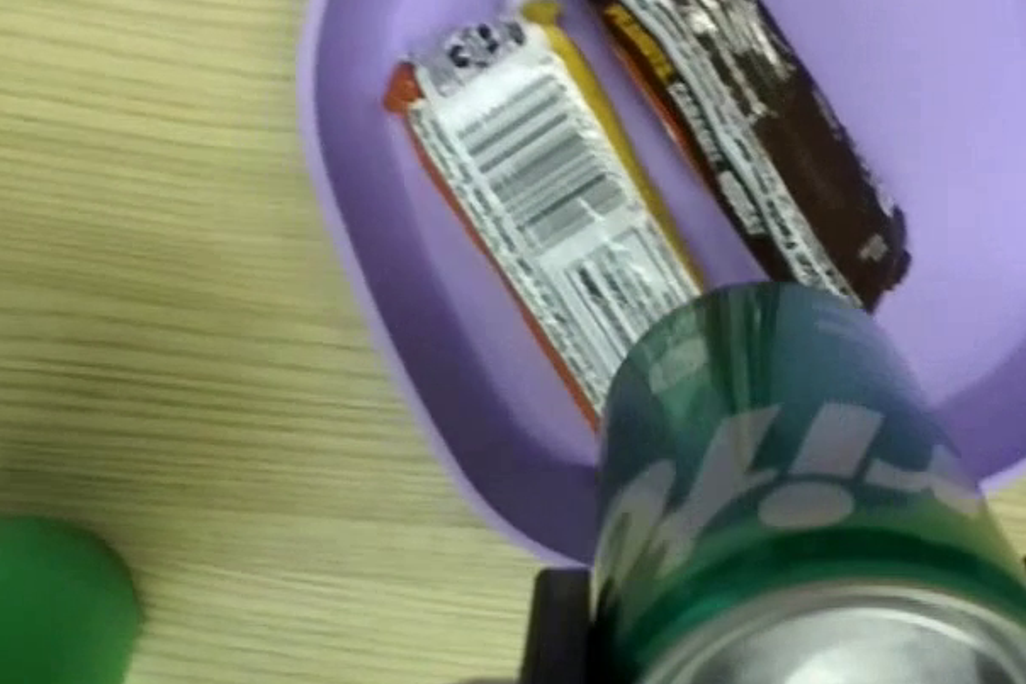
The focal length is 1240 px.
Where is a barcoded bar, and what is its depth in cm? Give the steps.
Position in the image: (559, 190)
Opposite edges: (482, 250), (632, 157)
Apparent span = √((632 - 482)² + (250 - 157)²) = 176 px
Physical span ≈ 3.9 cm
Distance = focal length · physical span / apparent span = 1240 · 3.9 / 176 = 27.5 cm
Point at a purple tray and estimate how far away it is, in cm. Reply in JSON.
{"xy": [1018, 124], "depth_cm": 30.3}
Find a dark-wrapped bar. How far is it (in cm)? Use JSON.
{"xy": [743, 97], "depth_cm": 26.6}
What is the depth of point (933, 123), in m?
0.302
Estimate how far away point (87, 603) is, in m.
0.312
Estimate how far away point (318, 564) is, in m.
0.344
